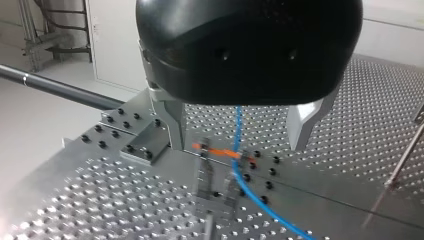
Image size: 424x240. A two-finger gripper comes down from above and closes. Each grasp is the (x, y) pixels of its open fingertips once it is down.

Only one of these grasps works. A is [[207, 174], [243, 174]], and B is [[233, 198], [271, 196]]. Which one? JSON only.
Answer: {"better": "B", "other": "misses"}

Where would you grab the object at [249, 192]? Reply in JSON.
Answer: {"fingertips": [[241, 210], [265, 190]]}

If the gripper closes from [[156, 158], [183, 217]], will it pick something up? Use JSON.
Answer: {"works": false, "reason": "misses"}

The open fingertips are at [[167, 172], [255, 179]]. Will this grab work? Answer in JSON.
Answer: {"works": true}

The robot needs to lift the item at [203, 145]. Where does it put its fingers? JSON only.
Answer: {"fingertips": [[182, 169], [242, 179]]}

